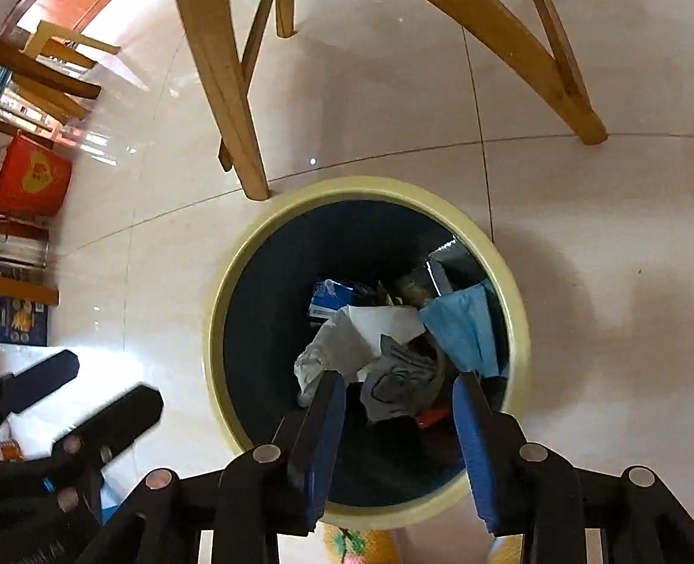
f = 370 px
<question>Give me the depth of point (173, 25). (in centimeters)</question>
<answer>94.9</answer>
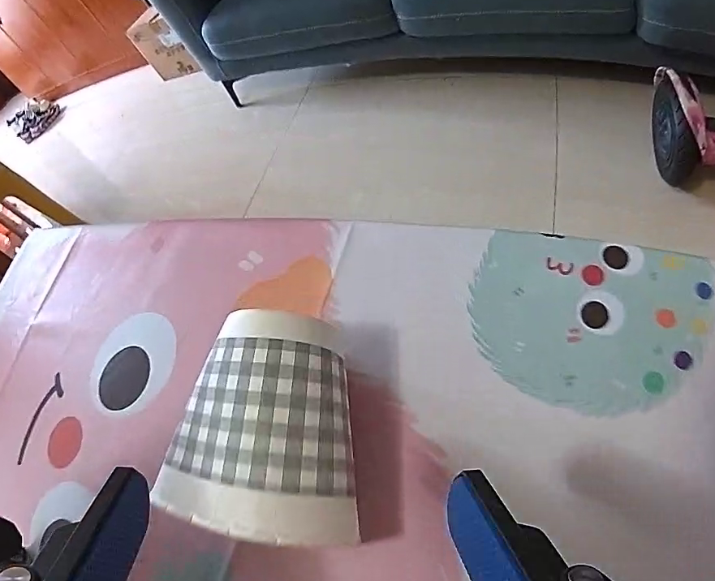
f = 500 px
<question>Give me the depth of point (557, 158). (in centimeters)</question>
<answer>107.0</answer>
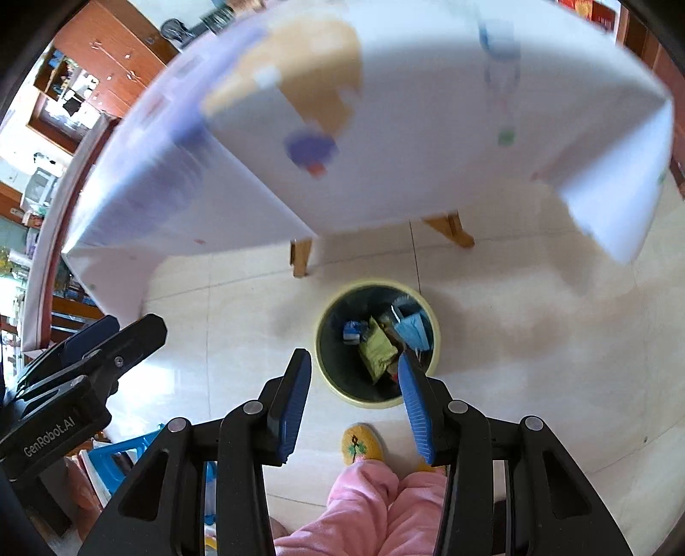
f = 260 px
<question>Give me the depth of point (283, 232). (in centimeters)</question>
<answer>24.5</answer>
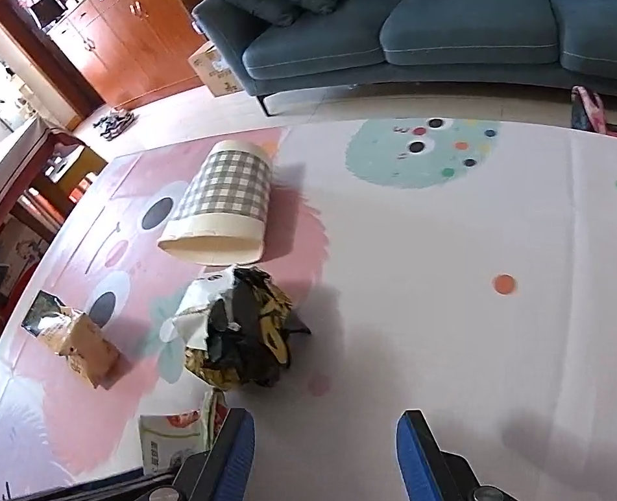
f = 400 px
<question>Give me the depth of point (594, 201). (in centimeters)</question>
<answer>20.5</answer>
